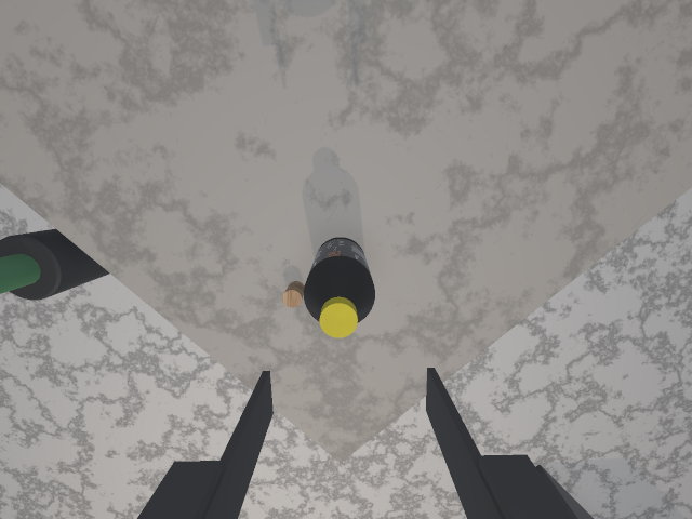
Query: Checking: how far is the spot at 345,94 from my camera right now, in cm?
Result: 36.4
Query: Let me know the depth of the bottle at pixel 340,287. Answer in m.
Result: 0.257
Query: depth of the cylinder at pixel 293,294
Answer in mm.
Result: 388
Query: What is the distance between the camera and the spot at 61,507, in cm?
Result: 141.6
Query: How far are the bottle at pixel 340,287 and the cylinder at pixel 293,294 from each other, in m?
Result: 0.147
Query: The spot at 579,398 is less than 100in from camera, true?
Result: yep
